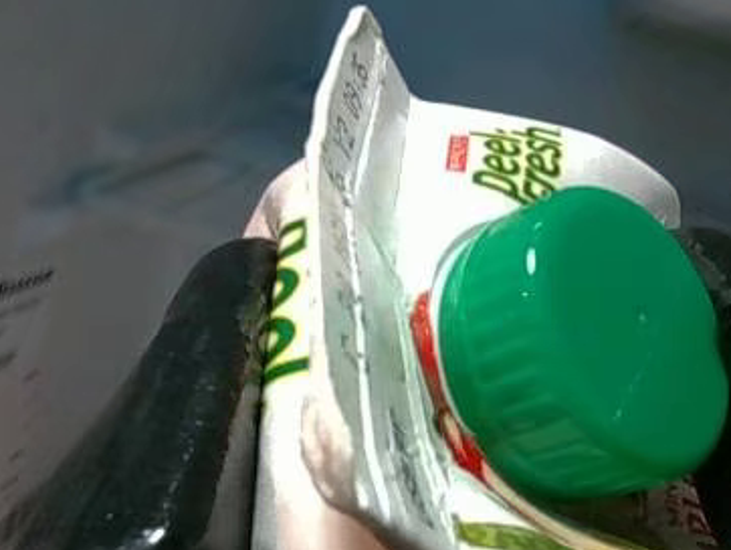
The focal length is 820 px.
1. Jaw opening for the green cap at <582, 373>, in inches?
Best guess: 1 in.
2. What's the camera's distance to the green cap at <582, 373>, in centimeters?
It's 7 cm away.
